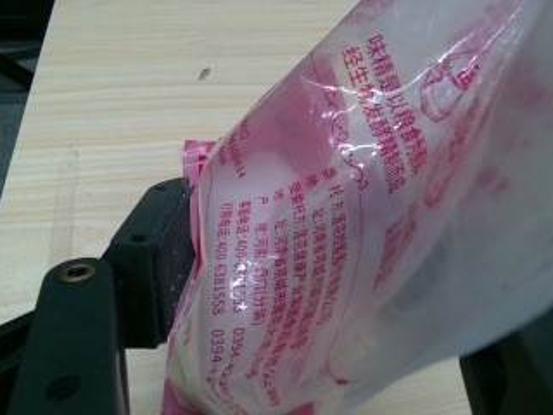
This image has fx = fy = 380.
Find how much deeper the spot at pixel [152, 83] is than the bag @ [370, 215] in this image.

Roughly 6.1 inches

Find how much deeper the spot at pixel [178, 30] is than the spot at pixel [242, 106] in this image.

Roughly 1.9 inches

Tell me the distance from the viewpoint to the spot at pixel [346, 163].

Roughly 3.5 inches

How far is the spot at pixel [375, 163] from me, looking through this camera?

Roughly 3.3 inches

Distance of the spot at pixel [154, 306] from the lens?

Roughly 3.0 inches

